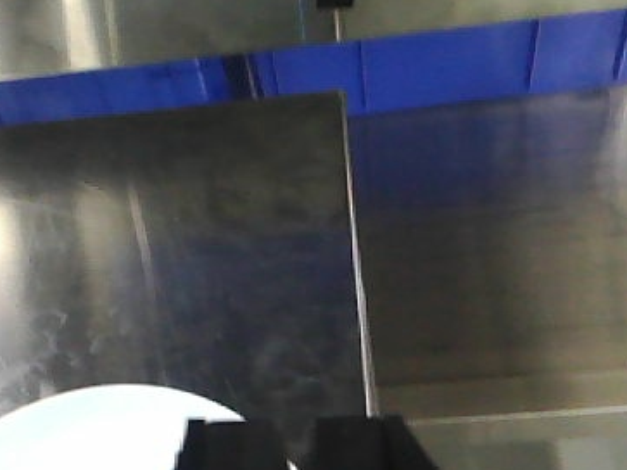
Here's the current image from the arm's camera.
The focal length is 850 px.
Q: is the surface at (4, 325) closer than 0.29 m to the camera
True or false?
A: false
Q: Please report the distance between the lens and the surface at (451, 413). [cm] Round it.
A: 79 cm, roughly.
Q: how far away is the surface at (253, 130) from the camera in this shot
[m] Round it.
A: 0.48 m, roughly.
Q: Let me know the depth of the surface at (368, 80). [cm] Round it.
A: Estimated at 106 cm.
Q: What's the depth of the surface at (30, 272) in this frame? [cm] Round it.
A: I'd estimate 43 cm.
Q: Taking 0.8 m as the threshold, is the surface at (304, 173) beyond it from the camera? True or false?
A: false
